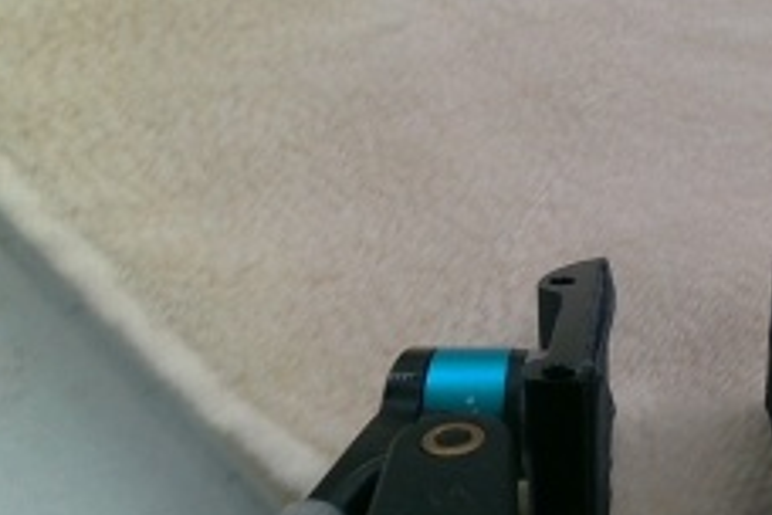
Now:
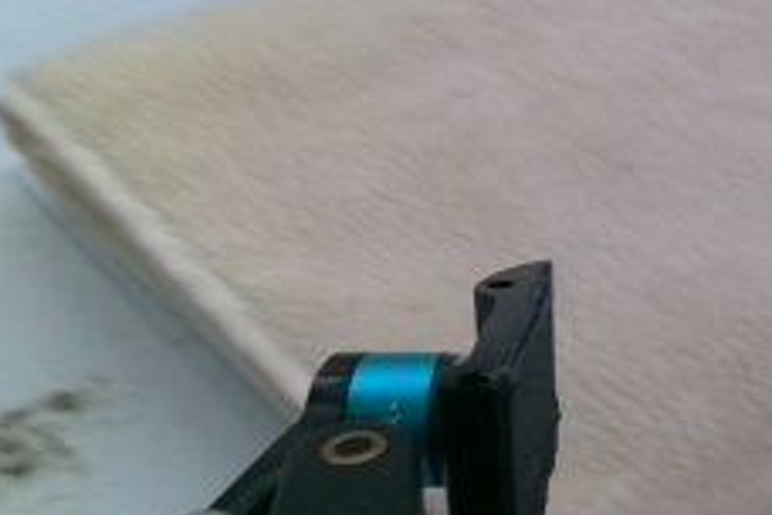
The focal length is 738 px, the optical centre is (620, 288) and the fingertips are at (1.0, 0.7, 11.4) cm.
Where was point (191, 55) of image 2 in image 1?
out of view
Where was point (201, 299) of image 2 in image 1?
[61, 265]
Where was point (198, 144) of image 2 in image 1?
[69, 83]
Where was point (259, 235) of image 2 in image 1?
[139, 190]
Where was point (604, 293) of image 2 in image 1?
[539, 258]
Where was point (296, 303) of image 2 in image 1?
[178, 269]
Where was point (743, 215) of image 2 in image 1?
[706, 163]
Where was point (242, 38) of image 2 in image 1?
out of view
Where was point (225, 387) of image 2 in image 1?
[122, 360]
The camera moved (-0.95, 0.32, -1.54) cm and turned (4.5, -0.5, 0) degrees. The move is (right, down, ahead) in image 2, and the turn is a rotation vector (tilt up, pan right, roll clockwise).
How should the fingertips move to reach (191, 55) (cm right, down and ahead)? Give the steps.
Same point in image 1: out of view, so can't triangulate
Estimated depth ≈ 18.8 cm
Right of the camera = (x - centre x) × depth / focal length = (191 - 620) × 18.8 / 738 = -10.9 cm
Down from the camera = (y - centre y) × depth / focal length = (55 - 288) × 18.8 / 738 = -5.9 cm
From the fingertips = (right, down, depth) - fingertips = (-10.9, -5.9, 18.8) - (1.0, 0.7, 11.4) = (-11.9, -6.6, 7.4) cm
Between the fingers? no
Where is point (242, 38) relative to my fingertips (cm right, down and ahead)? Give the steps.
Same point in image 1: out of view, so can't triangulate
Estimated depth ≈ 19.5 cm
Right of the camera = (x - centre x) × depth / focal length = (242 - 620) × 19.5 / 738 = -10.0 cm
Down from the camera = (y - centre y) × depth / focal length = (38 - 288) × 19.5 / 738 = -6.6 cm
From the fingertips = (right, down, depth) - fingertips = (-10.0, -6.6, 19.5) - (1.0, 0.7, 11.4) = (-11.0, -7.3, 8.1) cm
Between the fingers? no
